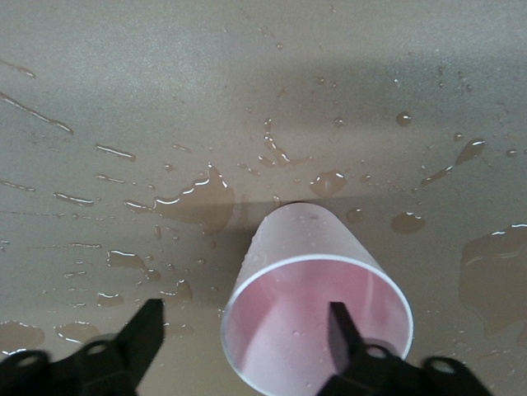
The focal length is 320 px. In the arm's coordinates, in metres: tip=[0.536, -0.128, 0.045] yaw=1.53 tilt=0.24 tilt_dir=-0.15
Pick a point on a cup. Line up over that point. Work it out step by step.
Cup: at (278, 337)
Spot straight below the gripper: (246, 322)
Gap right in the image ≈ 0.017 m
Gap up in the image ≈ -0.007 m
Image right, in the arm's axes = (cos(yaw), sin(yaw)) = (cos(1.53), sin(1.53)) = (0.041, 0.999)
Image up, in the arm's axes = (-sin(yaw), cos(yaw)) = (-0.999, 0.041)
Move = gap right × image right + gap up × image up = 0.017 × (0.041, 0.999) + (-0.007) × (-0.999, 0.041) = (0.008, 0.017) m
Target = tip + move = (0.536, -0.128) + (0.008, 0.017) = (0.544, -0.111) m
Distance to move = √(0.008² + 0.017²) = 0.019 m
Lined up already (within 0.02 m)? 0.019 < 0.02, so yes
